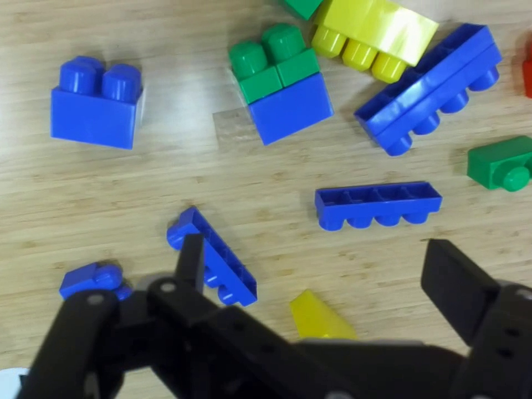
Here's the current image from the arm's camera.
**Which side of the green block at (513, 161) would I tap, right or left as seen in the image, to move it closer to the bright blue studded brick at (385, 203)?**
right

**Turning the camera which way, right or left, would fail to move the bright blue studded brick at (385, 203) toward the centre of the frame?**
left

